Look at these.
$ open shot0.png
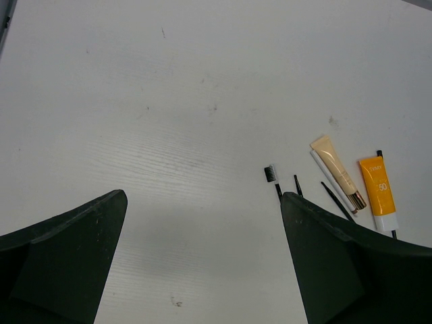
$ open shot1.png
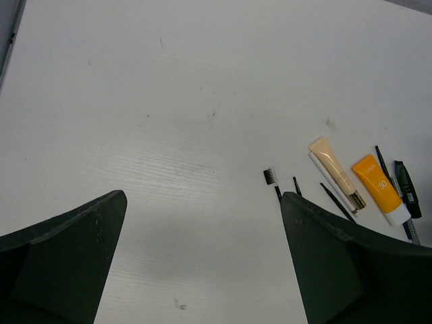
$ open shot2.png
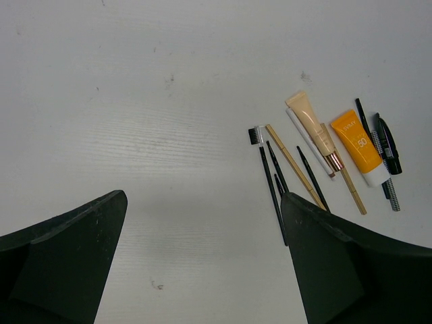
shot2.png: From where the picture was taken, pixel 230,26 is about 36.3cm away.
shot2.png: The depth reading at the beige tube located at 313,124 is 36.9cm.
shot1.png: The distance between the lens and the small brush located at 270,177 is 39.5cm.
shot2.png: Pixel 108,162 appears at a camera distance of 33.3cm.
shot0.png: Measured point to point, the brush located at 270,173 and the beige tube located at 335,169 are 10.3cm apart.
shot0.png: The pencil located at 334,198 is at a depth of 40.4cm.
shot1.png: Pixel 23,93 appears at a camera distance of 35.1cm.
